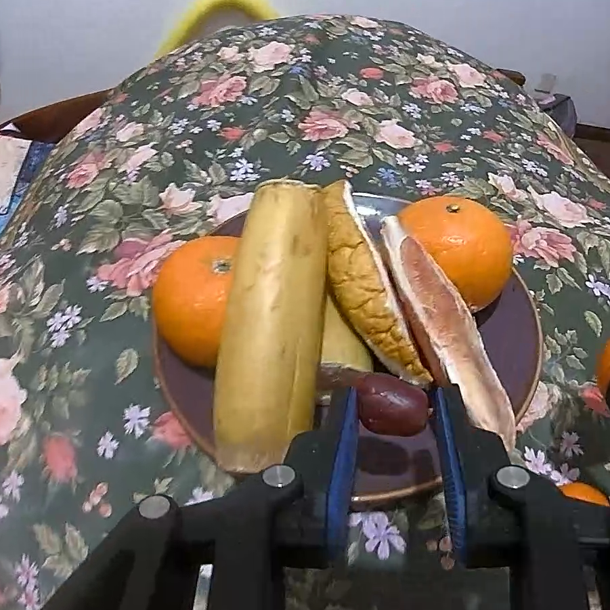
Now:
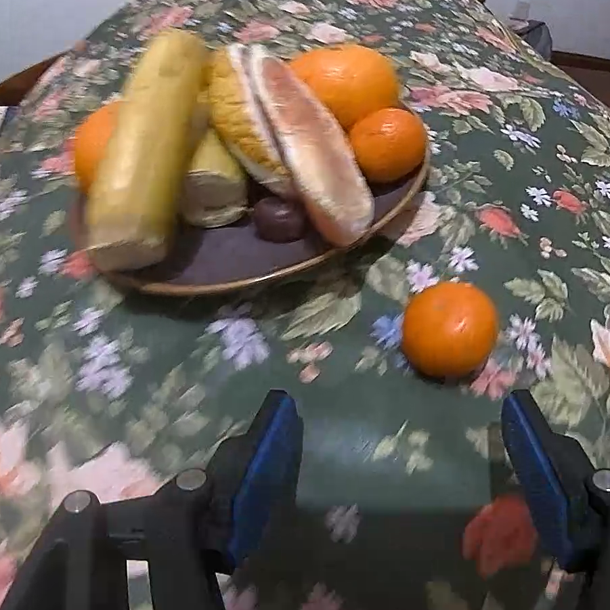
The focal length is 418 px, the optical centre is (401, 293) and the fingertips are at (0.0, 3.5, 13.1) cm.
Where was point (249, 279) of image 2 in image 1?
[392, 492]
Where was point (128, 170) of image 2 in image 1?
[267, 391]
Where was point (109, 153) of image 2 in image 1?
[231, 351]
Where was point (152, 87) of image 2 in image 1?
[281, 270]
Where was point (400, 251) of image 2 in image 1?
[518, 438]
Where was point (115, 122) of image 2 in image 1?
[230, 303]
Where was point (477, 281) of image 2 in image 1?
[583, 466]
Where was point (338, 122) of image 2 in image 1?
[467, 306]
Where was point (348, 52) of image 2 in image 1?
[471, 217]
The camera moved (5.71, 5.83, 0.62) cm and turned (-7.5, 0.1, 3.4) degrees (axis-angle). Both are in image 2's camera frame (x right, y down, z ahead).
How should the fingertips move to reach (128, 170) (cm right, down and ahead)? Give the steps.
Same point in image 1: (267, 391)
Lens distortion: too large to triangulate
Depth by eye ≈ 12.1 cm
Right of the camera ≈ -9.7 cm
Down from the camera ≈ -4.4 cm
Offset = (right, down, depth) - fingertips = (-9.7, -4.4, 12.1) - (0.0, 3.5, 13.1) = (-9.7, -7.9, -1.0) cm
Would closing now pinch that exact spot? no
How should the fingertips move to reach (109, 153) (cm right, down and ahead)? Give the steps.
Same point in image 1: (231, 351)
Lens distortion: too large to triangulate
Depth by eye ≈ 12.1 cm
Right of the camera ≈ -10.9 cm
Down from the camera ≈ -5.2 cm
Offset = (right, down, depth) - fingertips = (-10.9, -5.2, 12.1) - (0.0, 3.5, 13.1) = (-10.9, -8.7, -1.0) cm
Would closing now pinch that exact spot? no
